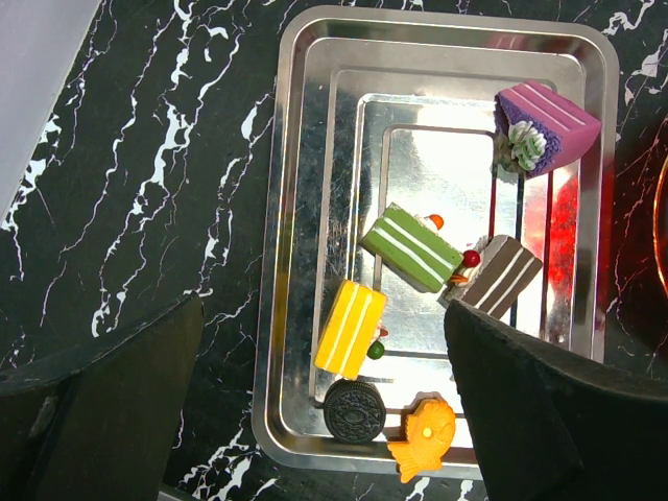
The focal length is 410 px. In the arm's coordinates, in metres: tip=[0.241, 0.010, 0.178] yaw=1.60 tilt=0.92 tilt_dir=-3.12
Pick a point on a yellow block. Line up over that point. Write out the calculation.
Yellow block: pixel (356, 313)
Spot straight below the gripper: (322, 287)
Gap right in the image: about 0.024 m
Gap up in the image: about -0.017 m
Image right, in the arm's axes = (cos(yaw), sin(yaw)) = (cos(1.60), sin(1.60)) = (-0.029, 1.000)
Image up, in the arm's axes = (-sin(yaw), cos(yaw)) = (-1.000, -0.029)
Move = gap right * image right + gap up * image up = 0.024 * (-0.029, 1.000) + (-0.017) * (-1.000, -0.029) = (0.016, 0.024) m
Target = tip + move = (0.241, 0.010) + (0.016, 0.024) = (0.257, 0.034) m
Distance to move = sqrt(0.016^2 + 0.024^2) = 0.029 m
Lined up to begin with (within 0.02 m)? 0.029 >= 0.02, so no
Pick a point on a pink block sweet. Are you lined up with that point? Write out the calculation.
Pink block sweet: pixel (550, 130)
Spot straight below the gripper: (322, 287)
Gap right in the image: about 0.153 m
Gap up in the image: about 0.107 m
Image right, in the arm's axes = (cos(yaw), sin(yaw)) = (cos(1.60), sin(1.60)) = (-0.029, 1.000)
Image up, in the arm's axes = (-sin(yaw), cos(yaw)) = (-1.000, -0.029)
Move = gap right * image right + gap up * image up = 0.153 * (-0.029, 1.000) + 0.107 * (-1.000, -0.029) = (-0.111, 0.150) m
Target = tip + move = (0.241, 0.010) + (-0.111, 0.150) = (0.130, 0.160) m
Distance to move = sqrt((-0.111)^2 + 0.150^2) = 0.187 m
Lined up (within 0.02 m)? 0.187 >= 0.02, so no
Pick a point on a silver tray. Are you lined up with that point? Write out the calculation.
Silver tray: pixel (386, 93)
Spot straight below the gripper: (322, 287)
Gap right in the image: about 0.049 m
Gap up in the image: about 0.151 m
Image right, in the arm's axes = (cos(yaw), sin(yaw)) = (cos(1.60), sin(1.60)) = (-0.029, 1.000)
Image up, in the arm's axes = (-sin(yaw), cos(yaw)) = (-1.000, -0.029)
Move = gap right * image right + gap up * image up = 0.049 * (-0.029, 1.000) + 0.151 * (-1.000, -0.029) = (-0.152, 0.045) m
Target = tip + move = (0.241, 0.010) + (-0.152, 0.045) = (0.089, 0.055) m
Distance to move = sqrt((-0.152)^2 + 0.045^2) = 0.159 m
Lined up (within 0.02 m)? 0.159 >= 0.02, so no
